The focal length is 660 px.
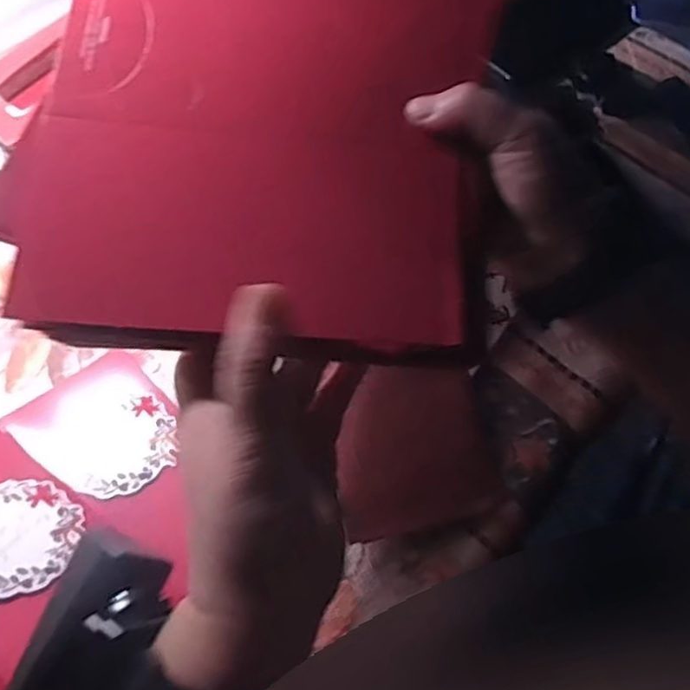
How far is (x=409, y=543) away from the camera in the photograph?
16.00 inches

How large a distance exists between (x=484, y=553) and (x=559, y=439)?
8.6cm

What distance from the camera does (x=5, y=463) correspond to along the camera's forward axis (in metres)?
0.422

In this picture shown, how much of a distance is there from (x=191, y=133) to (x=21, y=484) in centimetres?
23.6

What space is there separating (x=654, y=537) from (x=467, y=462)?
11.6 centimetres

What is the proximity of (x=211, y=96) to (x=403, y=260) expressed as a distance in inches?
4.30

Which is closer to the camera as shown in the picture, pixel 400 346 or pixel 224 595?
pixel 224 595

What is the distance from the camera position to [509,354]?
1.478 ft

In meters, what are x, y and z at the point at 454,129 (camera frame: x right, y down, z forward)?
(0.047, -0.092, 0.271)

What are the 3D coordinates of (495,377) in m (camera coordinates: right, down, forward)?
(0.102, 0.021, 0.442)

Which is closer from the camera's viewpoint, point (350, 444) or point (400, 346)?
point (400, 346)

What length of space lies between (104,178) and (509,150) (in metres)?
0.168

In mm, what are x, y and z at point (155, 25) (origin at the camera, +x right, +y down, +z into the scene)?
(-83, -142, 287)

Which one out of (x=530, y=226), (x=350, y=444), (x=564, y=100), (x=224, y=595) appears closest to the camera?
(x=224, y=595)

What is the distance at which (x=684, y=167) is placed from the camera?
50.7cm

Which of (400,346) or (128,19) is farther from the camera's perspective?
(128,19)

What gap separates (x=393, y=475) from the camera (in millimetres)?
419

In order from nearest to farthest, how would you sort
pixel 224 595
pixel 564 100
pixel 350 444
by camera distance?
pixel 224 595 → pixel 350 444 → pixel 564 100

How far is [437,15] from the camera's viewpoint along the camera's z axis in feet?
0.948

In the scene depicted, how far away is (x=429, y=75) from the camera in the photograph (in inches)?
11.01

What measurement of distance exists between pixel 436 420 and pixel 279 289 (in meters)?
0.222

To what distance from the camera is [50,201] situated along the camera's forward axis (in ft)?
0.875

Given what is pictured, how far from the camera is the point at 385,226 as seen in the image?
27.1 cm
